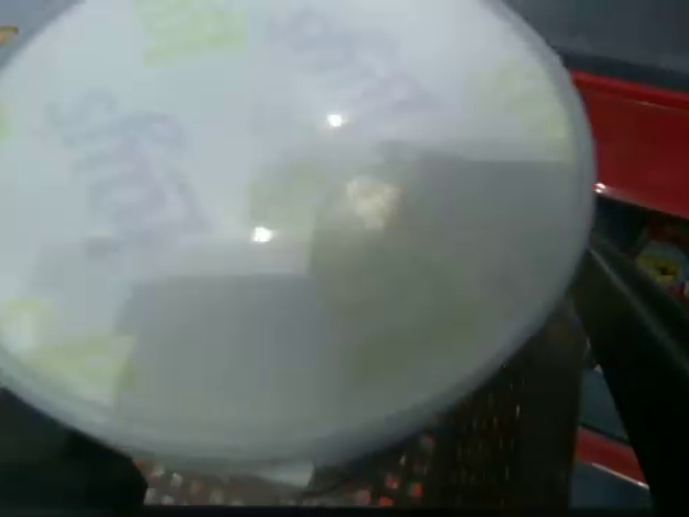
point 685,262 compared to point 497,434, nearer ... Point 497,434.
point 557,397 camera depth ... 177 mm.
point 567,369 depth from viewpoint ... 180 mm.
